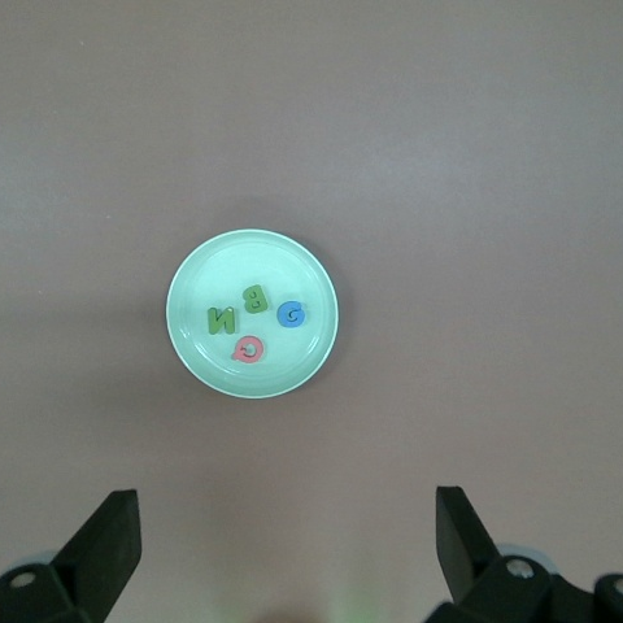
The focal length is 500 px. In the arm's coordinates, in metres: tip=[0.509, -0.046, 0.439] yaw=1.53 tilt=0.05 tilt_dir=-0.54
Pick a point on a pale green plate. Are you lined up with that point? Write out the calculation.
Pale green plate: at (295, 367)
Going straight down, the gripper lands at: (316, 305)
Gap right in the picture ≈ -0.027 m
Gap up in the picture ≈ -0.074 m
Picture right, in the arm's axes = (cos(yaw), sin(yaw)) = (cos(1.53), sin(1.53)) = (0.041, 0.999)
Picture up, in the arm's axes = (-sin(yaw), cos(yaw)) = (-0.999, 0.041)
Move = gap right * picture right + gap up * picture up = -0.027 * (0.041, 0.999) + (-0.074) * (-0.999, 0.041) = (0.073, -0.030) m
Goal = tip + move = (0.509, -0.046) + (0.073, -0.030) = (0.582, -0.076) m
Distance to move = sqrt(0.073^2 + (-0.030)^2) = 0.079 m
Lined up (within 0.02 m)? 0.079 >= 0.02, so no
